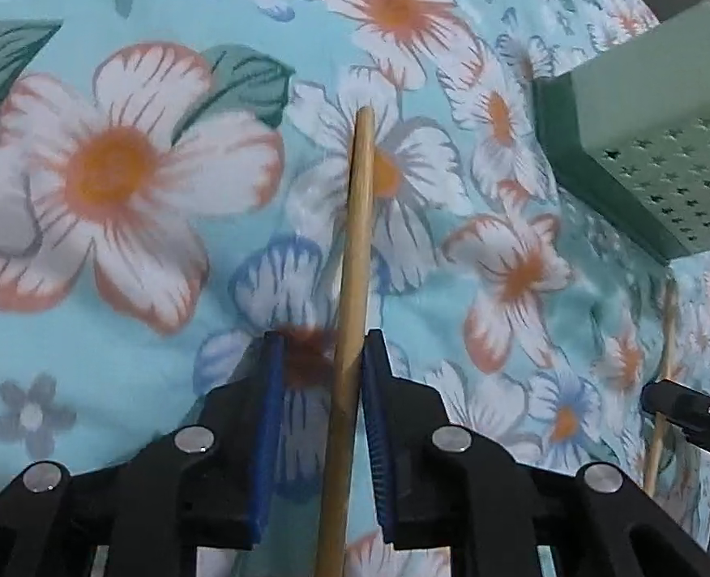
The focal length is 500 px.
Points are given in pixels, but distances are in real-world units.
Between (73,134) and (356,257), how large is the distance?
0.229 ft

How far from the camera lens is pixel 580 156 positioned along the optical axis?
0.204 m

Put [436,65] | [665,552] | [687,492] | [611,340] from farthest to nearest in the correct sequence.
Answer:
[687,492] > [611,340] > [436,65] > [665,552]

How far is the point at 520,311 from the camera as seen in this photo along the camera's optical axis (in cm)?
16.9

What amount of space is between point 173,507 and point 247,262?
0.181 ft

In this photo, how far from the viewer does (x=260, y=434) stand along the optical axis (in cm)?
8.3

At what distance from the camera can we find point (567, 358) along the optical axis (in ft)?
0.614

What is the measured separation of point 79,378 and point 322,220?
6.4 cm

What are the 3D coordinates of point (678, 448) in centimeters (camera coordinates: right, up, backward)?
(21.6, -11.4, -27.1)

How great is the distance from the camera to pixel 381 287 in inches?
5.13

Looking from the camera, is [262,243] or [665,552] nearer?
[665,552]

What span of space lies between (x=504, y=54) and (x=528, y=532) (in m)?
0.191

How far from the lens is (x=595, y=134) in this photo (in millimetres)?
194

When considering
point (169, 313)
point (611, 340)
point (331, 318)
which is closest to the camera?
point (169, 313)

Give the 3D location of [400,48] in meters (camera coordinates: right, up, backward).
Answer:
(0.016, 0.077, -0.148)

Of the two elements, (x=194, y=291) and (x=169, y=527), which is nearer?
(x=169, y=527)

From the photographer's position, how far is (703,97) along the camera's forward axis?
150 millimetres

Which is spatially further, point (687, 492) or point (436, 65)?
point (687, 492)

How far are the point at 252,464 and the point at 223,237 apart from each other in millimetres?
47

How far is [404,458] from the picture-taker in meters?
0.081

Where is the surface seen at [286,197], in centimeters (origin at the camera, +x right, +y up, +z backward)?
(-1.5, 2.0, -10.7)

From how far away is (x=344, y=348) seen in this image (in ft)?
0.375

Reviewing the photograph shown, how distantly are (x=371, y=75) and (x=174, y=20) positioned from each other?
0.058 meters
